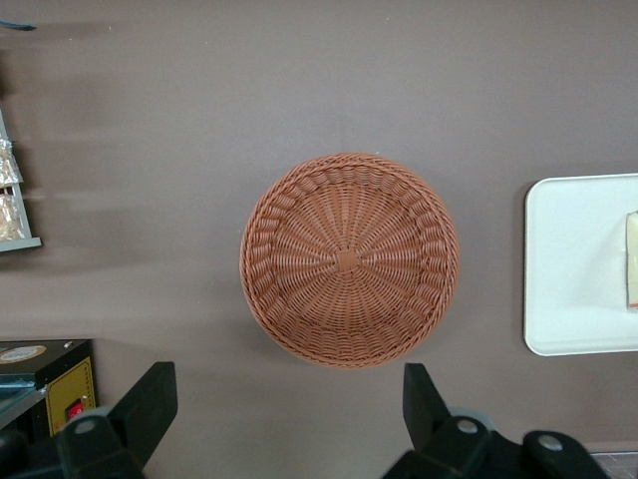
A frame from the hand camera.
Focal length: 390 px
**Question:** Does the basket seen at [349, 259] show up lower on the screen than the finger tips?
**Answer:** no

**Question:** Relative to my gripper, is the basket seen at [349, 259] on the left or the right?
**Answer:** right

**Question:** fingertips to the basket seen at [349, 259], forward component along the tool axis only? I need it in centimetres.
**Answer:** about 39.3 centimeters

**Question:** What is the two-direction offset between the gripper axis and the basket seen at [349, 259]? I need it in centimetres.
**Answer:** right 5.4 centimeters, then down 3.5 centimeters

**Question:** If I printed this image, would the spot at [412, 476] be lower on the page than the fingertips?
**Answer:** yes

